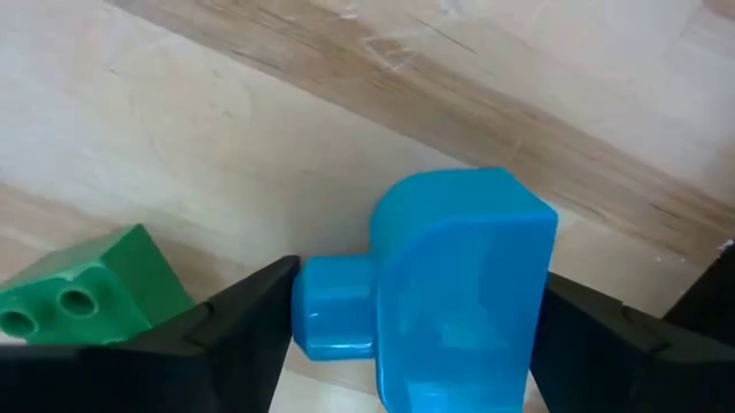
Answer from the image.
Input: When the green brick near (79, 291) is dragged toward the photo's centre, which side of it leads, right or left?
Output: right
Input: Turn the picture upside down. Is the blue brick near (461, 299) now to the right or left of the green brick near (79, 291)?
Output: left
